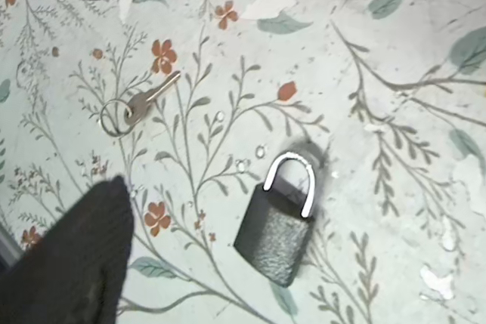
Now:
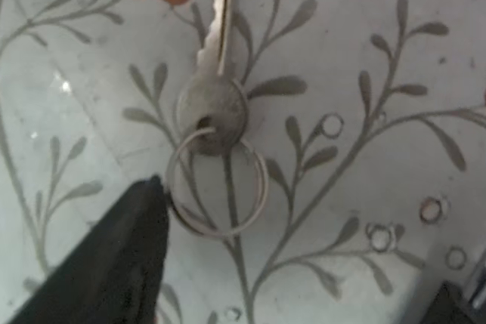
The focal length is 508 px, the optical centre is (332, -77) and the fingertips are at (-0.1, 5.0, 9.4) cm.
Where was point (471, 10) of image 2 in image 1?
[268, 56]
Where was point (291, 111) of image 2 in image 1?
[205, 112]
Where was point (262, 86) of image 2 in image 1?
[195, 102]
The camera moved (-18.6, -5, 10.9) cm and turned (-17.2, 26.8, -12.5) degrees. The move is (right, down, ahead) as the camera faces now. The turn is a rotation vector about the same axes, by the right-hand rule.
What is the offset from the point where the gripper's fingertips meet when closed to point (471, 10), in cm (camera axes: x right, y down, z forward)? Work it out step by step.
Match in image 1: (268, 56)
Lens distortion: small
With the camera's turn undone = (268, 56) rotated by (17.2, -26.8, 12.5) degrees = (-20, -140)
Parallax in x = -20 - 471 = -491 px
Pixels from centre = -20 - 332 = -352 px
Depth = (focal length · move right - pixels from centre · move ahead) / parallax = (508 · (-18.6) - (-352) · 10.9) / (-491) = (-9448.8 - (-3836.8)) / (-491) = -5612 / (-491) = 11.4 cm
Right of the camera ≈ 3.1 cm
Down from the camera ≈ 1.8 cm
Offset = (right, down, depth) - fingertips = (3.1, 1.8, 11.4) - (-0.1, 5.0, 9.4) = (3.2, -3.2, 2.0) cm
Would the fingertips close on that exact spot? no
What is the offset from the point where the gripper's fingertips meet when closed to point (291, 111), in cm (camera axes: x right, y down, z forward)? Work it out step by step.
Match in image 1: (205, 112)
Lens distortion: small
With the camera's turn undone = (205, 112) rotated by (17.2, -26.8, 12.5) degrees = (-120, -89)
Parallax in x = -120 - 291 = -411 px
Pixels from centre = -120 - 332 = -452 px
Depth = (focal length · move right - pixels from centre · move ahead) / parallax = (508 · (-18.6) - (-452) · 10.9) / (-411) = (-9448.8 - (-4926.8)) / (-411) = -4522 / (-411) = 11.0 cm
Right of the camera ≈ -0.9 cm
Down from the camera ≈ 3.8 cm
Offset = (right, down, depth) - fingertips = (-0.9, 3.8, 11.0) - (-0.1, 5.0, 9.4) = (-0.8, -1.2, 1.6) cm
Would the fingertips close on that exact spot? no
